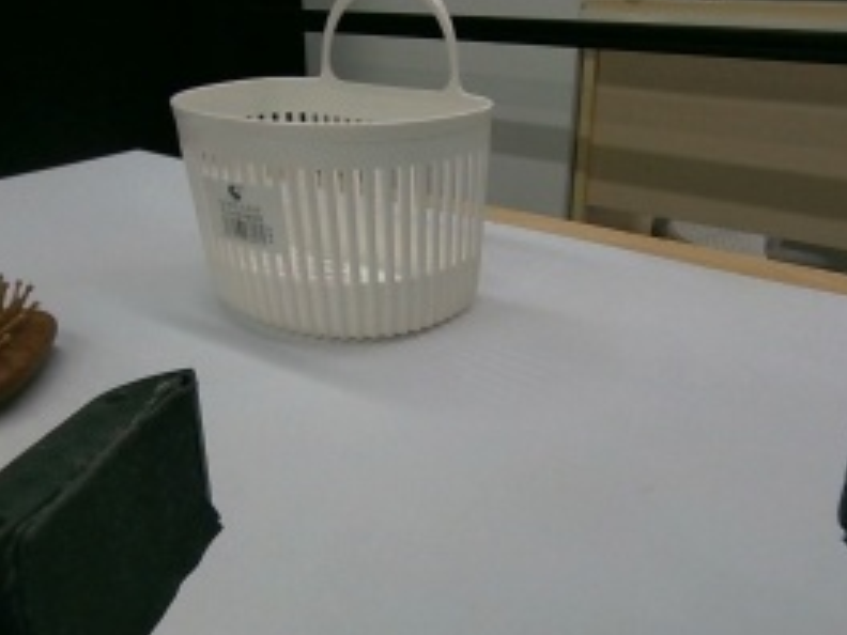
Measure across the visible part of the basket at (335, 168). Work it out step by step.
Actual span ≈ 13.9 cm
Edge pixels: (195, 195), (490, 131)
Span in pixels = sqrt((490 - 195)^2 + (195 - 131)^2) = 302 px
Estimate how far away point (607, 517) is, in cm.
22.3
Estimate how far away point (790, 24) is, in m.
1.144
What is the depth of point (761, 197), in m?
1.374
